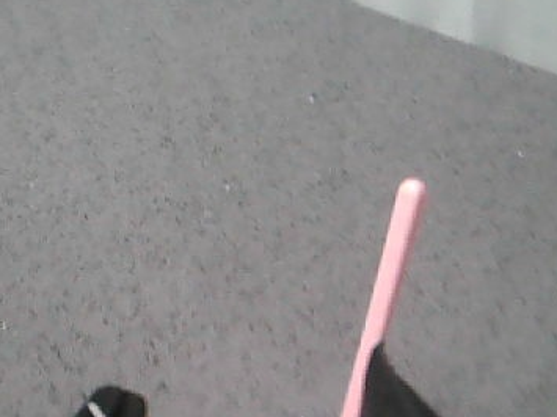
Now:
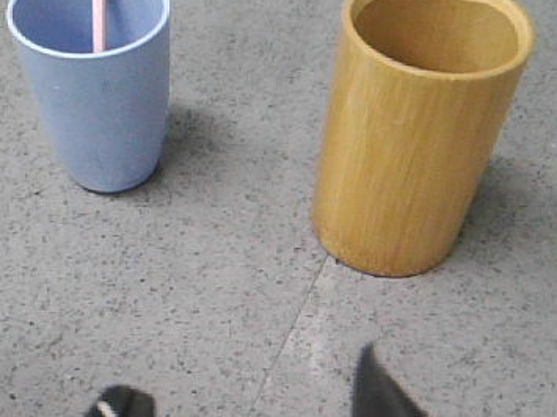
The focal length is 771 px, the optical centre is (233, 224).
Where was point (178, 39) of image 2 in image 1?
out of view
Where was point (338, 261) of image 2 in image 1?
out of view
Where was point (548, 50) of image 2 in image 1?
out of view
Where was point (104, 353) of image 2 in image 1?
out of view
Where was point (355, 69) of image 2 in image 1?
out of view
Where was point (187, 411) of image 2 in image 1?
out of view
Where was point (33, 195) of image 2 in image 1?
out of view
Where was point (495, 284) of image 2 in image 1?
out of view
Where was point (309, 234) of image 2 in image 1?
out of view
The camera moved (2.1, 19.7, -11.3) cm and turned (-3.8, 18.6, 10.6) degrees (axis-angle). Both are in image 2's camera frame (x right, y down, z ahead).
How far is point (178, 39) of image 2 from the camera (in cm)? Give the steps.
Match in image 1: out of view, so can't triangulate
Depth ≈ 53.8 cm
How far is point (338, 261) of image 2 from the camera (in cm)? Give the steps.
Match in image 1: out of view, so can't triangulate
Depth ≈ 41.0 cm
